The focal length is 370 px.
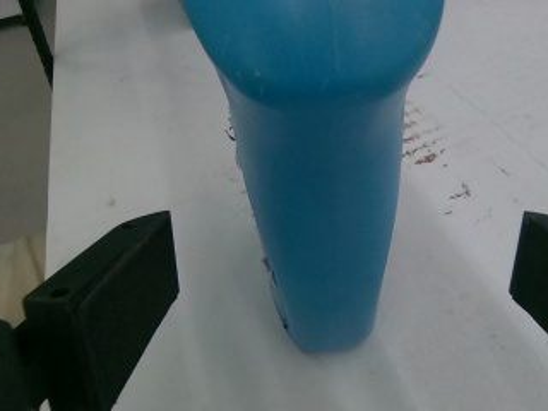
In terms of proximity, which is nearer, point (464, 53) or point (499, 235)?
point (499, 235)

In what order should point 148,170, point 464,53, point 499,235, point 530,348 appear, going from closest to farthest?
point 530,348 < point 499,235 < point 148,170 < point 464,53

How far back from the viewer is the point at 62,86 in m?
0.350

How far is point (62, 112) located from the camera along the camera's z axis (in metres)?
0.325

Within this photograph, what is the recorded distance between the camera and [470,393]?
154 mm

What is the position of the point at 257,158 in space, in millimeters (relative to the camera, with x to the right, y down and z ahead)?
(-3, -10, 79)

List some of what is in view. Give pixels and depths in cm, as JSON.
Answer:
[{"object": "bottle", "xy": [322, 172], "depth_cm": 7.6}]

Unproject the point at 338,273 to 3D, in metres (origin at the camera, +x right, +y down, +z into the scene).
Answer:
(0.019, 0.020, 0.111)

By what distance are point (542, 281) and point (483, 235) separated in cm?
13.1

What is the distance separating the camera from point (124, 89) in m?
0.335

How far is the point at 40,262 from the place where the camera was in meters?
0.386

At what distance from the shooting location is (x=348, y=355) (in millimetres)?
172

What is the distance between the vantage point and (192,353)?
18.4 centimetres

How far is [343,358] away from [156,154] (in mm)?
191

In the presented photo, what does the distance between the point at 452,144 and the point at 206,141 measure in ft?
0.576

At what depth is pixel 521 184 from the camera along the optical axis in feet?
0.717

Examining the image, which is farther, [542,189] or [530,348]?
[542,189]

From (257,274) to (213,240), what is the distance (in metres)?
0.037
